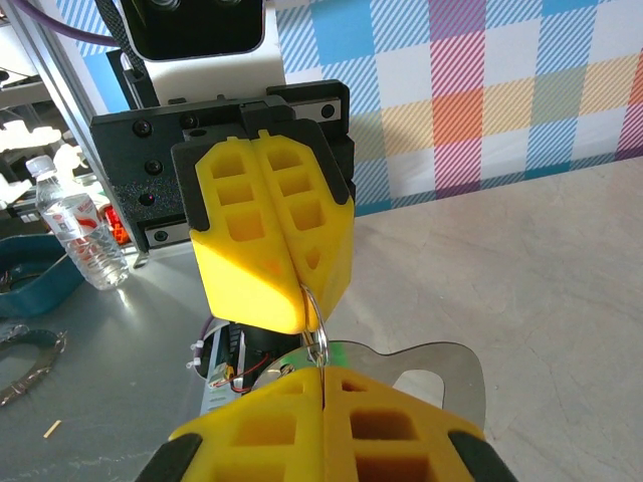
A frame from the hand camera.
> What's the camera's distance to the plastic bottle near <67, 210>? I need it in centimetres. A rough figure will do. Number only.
59
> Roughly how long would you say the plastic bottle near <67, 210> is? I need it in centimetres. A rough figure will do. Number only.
23
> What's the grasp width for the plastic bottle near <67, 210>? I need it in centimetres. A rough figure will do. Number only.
7
